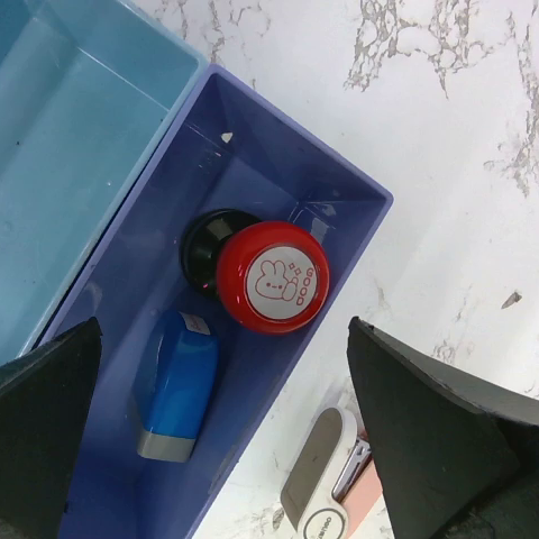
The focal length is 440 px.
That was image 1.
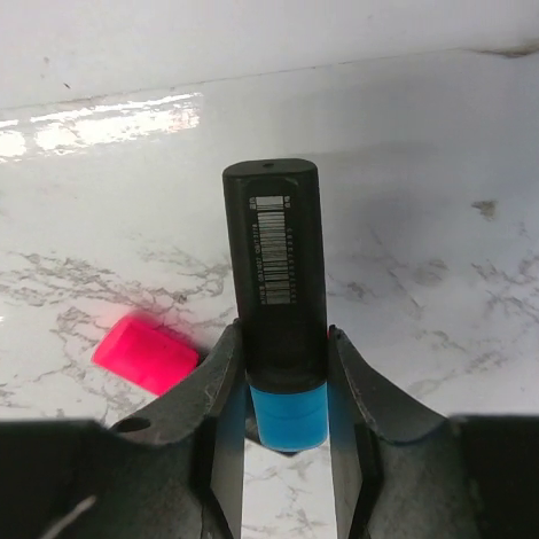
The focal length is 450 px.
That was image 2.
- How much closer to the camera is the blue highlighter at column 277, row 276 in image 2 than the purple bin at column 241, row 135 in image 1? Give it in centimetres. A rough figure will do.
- 5 cm
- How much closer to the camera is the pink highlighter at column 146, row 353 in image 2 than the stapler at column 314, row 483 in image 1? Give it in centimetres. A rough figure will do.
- 4 cm
